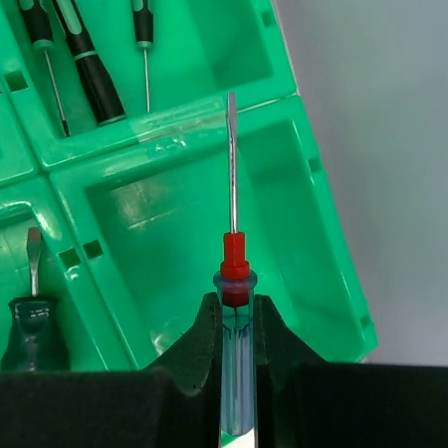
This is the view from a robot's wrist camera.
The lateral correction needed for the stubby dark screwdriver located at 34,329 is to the left.
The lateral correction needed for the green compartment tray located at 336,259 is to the right.
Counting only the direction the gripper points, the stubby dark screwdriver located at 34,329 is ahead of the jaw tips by 2.1 cm.
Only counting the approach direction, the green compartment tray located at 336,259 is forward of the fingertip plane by 4.9 cm.
